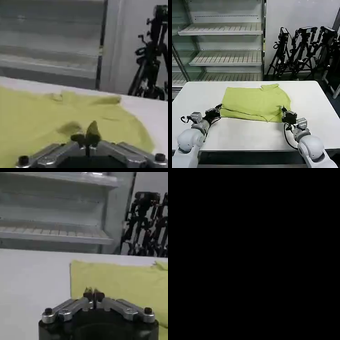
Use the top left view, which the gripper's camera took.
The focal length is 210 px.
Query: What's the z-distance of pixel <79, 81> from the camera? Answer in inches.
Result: Roughly 56.2in
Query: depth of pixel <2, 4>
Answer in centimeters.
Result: Roughly 145.7cm
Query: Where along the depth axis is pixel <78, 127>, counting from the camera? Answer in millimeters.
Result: Roughly 367mm
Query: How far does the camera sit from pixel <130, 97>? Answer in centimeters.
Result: Roughly 55.2cm
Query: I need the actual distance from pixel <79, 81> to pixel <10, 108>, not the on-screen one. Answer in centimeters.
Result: Roughly 99.7cm
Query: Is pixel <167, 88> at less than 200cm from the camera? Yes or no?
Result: Yes
